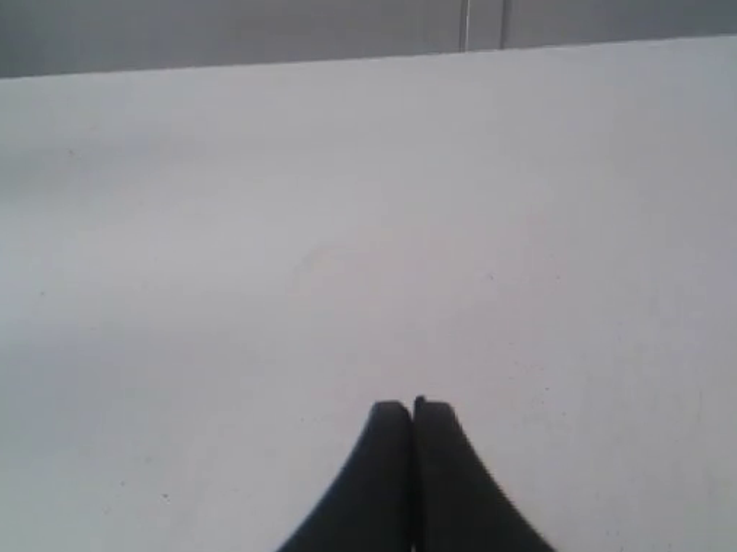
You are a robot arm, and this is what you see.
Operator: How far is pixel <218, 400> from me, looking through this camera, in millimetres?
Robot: 347 mm
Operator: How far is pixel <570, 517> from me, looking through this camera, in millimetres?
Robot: 287 mm
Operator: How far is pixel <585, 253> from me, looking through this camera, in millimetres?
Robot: 441 mm
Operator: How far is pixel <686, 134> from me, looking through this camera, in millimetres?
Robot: 577 mm
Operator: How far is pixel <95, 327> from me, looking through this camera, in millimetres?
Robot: 395 mm
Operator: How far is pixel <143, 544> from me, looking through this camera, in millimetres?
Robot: 285 mm
